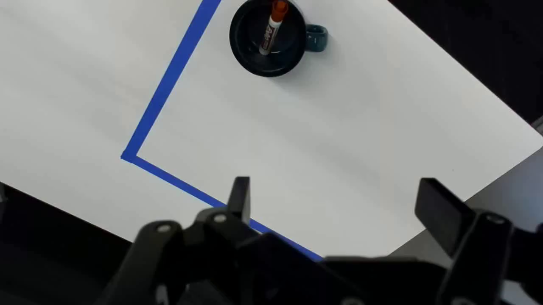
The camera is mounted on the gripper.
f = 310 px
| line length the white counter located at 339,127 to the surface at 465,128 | 22 cm |
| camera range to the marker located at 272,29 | 41 cm |
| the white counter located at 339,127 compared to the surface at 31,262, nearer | The white counter located at 339,127 |
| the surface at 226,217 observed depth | 12 cm |
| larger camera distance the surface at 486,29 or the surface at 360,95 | The surface at 486,29 |
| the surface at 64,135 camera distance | 63 cm |
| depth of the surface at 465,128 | 56 cm |
